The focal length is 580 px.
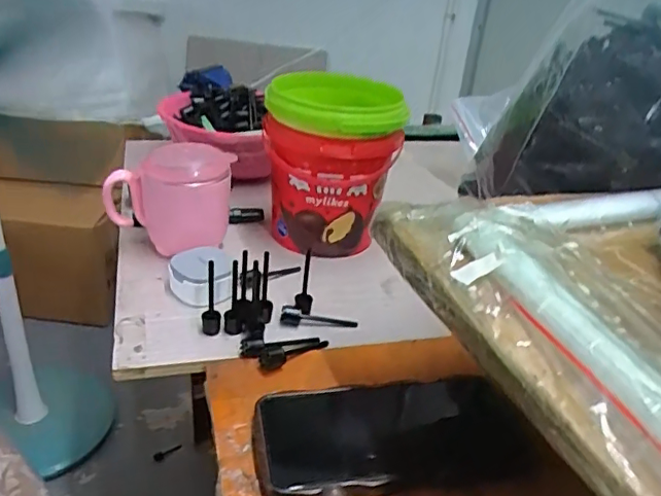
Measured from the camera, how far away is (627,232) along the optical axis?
359mm

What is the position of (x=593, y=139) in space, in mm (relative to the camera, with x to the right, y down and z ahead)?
(191, -79, 422)

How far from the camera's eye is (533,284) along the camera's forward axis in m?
0.271

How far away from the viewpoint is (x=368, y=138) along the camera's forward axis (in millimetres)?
515

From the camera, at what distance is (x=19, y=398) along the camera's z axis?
3.935 ft

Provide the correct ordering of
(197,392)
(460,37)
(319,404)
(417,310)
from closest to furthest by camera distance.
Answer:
(319,404), (417,310), (197,392), (460,37)

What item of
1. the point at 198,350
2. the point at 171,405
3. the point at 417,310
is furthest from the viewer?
the point at 171,405

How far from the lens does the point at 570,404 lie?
0.221 m

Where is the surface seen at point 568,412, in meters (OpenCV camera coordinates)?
(0.090, 0.062, 0.218)

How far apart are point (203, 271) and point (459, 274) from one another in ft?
0.810

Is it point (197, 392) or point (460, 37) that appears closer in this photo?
point (197, 392)

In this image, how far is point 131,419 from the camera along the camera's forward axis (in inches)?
53.35

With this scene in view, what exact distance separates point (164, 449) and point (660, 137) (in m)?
1.128

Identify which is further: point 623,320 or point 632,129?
point 632,129

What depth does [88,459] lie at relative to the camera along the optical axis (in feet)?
3.924

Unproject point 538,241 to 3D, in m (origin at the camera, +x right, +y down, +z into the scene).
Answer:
(0.113, -0.004, 0.315)

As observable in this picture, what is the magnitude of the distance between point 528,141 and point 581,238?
0.132 metres

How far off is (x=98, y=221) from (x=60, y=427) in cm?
62.4

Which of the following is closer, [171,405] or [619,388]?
[619,388]

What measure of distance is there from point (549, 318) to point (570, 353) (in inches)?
0.85

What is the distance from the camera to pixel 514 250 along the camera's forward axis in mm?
297

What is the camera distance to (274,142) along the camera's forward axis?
21.46 inches

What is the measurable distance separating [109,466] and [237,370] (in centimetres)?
93.2
